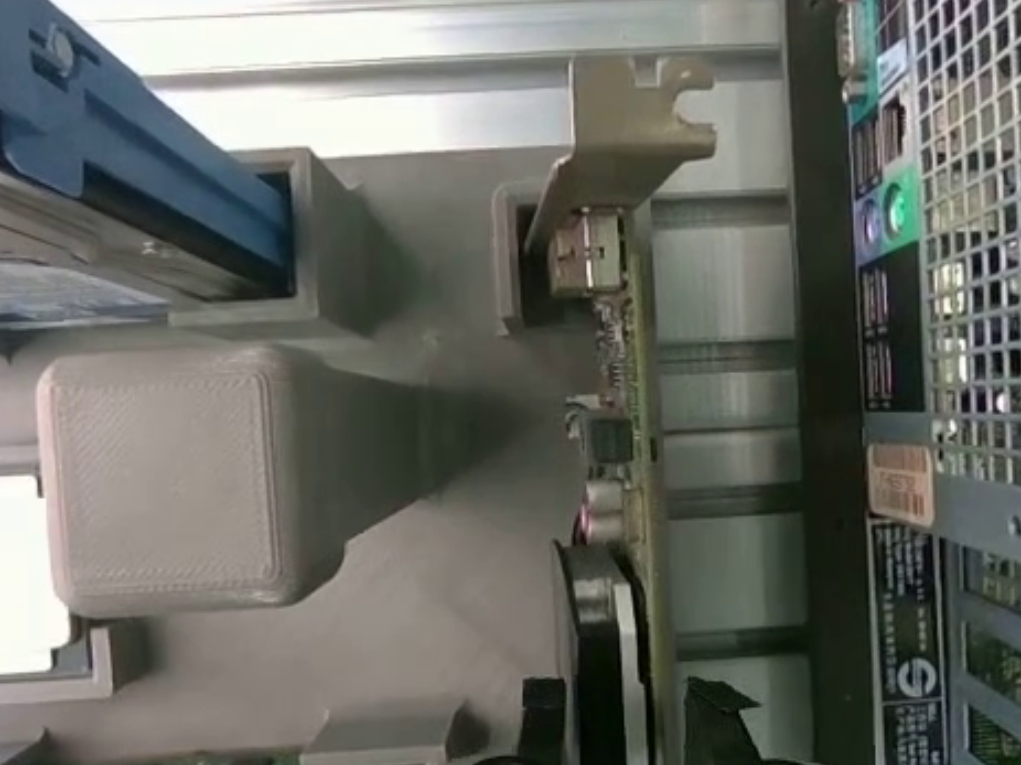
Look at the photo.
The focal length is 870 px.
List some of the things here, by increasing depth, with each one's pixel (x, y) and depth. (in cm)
gray plastic block: [223, 477], 9.1 cm
gray plastic block: [508, 203], 18.6 cm
gray plastic block: [338, 239], 20.1 cm

